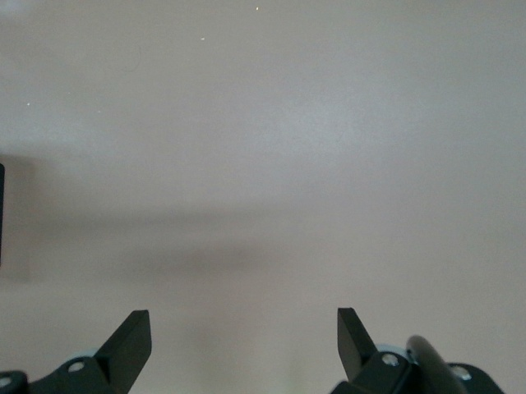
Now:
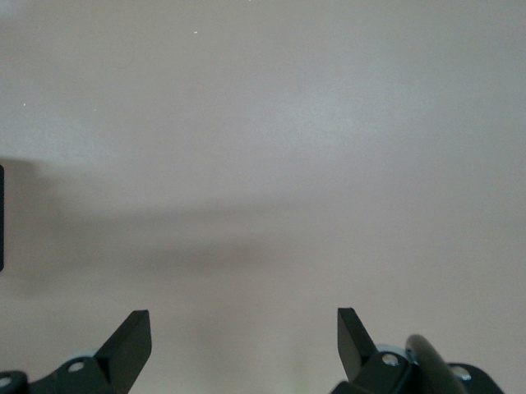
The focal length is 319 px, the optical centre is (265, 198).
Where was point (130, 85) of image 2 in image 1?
[135, 88]
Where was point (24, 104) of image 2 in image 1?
[27, 103]
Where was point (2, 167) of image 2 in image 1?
[2, 166]
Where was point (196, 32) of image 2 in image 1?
[202, 38]
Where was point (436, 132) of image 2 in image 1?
[435, 143]
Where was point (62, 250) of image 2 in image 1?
[61, 251]
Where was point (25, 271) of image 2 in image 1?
[21, 271]
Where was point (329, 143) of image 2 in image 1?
[331, 151]
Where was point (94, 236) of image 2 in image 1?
[93, 238]
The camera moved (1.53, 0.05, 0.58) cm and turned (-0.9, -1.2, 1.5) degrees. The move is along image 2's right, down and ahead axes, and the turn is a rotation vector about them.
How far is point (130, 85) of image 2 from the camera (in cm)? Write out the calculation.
Same point in image 1: (135, 88)
Lens distortion: small
Without the rotation = (135, 88) rotated by (0.9, 1.2, -1.5) degrees = (139, 87)
Shift in x = 139 − 130 = 9 px, too small to triangulate
Estimated depth ≈ 59.4 cm
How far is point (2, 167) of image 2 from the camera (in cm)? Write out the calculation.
Same point in image 1: (2, 166)
Lens distortion: small
Without the rotation = (2, 166) rotated by (0.9, 1.2, -1.5) degrees = (12, 168)
Shift in x = 12 − 2 = 10 px
Pixels from centre = 12 − 265 = -253 px
Depth = (focal length × move right − pixels from centre × move ahead) ÷ shift = (319 × 1.53 − (-253) × 0.58) ÷ 10 = (488.07 − (-146.74)) ÷ 10 = 634.81 ÷ 10 = 63.5 cm
